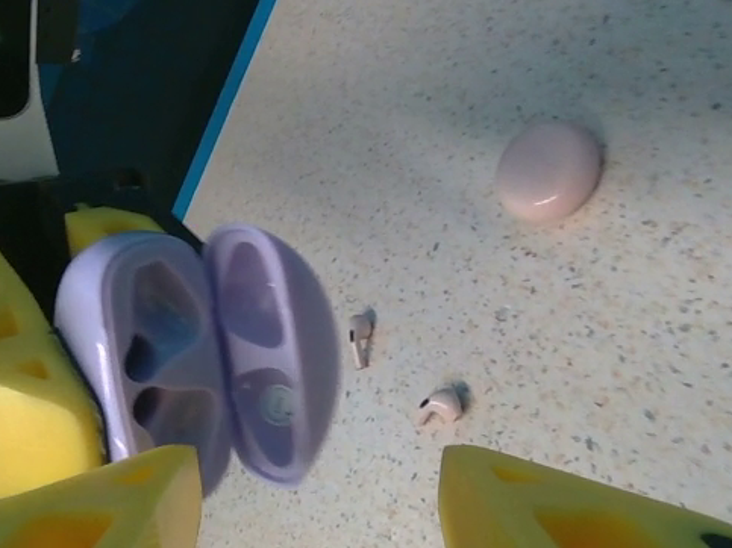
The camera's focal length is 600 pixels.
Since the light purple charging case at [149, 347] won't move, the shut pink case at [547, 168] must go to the left in the image to meet it.
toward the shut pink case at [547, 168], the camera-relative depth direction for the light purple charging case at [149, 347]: farther
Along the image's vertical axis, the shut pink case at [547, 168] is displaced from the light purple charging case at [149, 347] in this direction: up.
